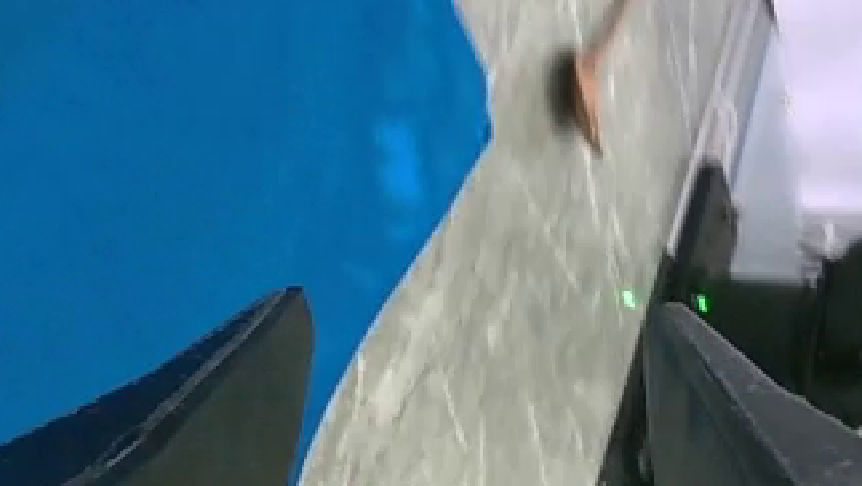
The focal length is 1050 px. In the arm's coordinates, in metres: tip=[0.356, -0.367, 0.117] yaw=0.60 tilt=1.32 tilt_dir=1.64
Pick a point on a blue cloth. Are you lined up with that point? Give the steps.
Blue cloth: pixel (70, 52)
Going straight down, the gripper lands at: (30, 315)
Error right in the image ≈ 0.003 m
Error up in the image ≈ 0.050 m
Image right, in the arm's axes = (cos(yaw), sin(yaw)) = (cos(0.60), sin(0.60)) = (0.825, 0.565)
Image up, in the arm's axes = (-sin(yaw), cos(yaw)) = (-0.565, 0.825)
Move = error right * image right + error up * image up = 0.003 * (0.825, 0.565) + 0.050 * (-0.565, 0.825) = (-0.026, 0.043) m
Goal = tip + move = (0.356, -0.367) + (-0.026, 0.043) = (0.330, -0.324) m
Length of the move = sqrt((-0.026)^2 + 0.043^2) = 0.050 m
Lined up (within 0.02 m)? 0.050 >= 0.02, so no
